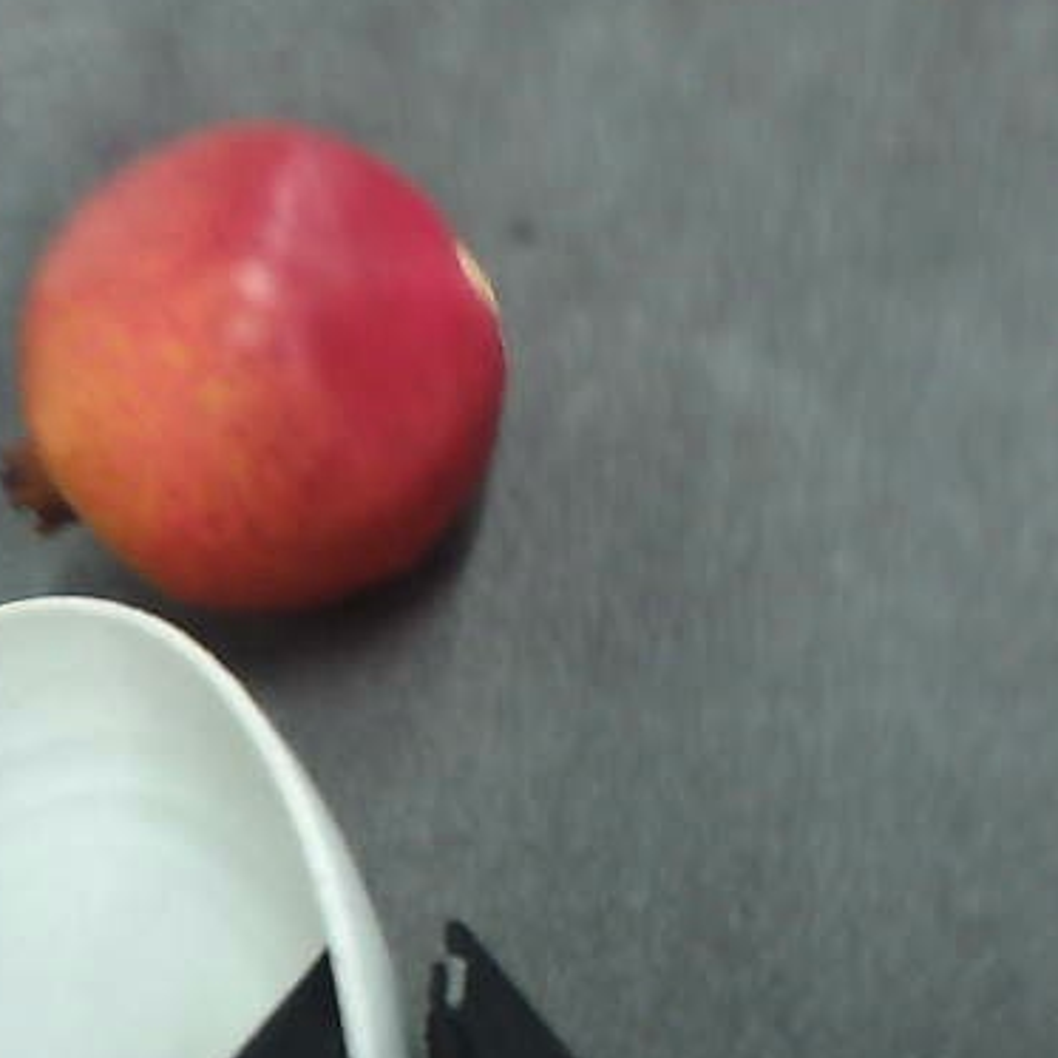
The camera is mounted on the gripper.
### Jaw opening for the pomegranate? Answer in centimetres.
7.9

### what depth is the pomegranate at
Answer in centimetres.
18.8

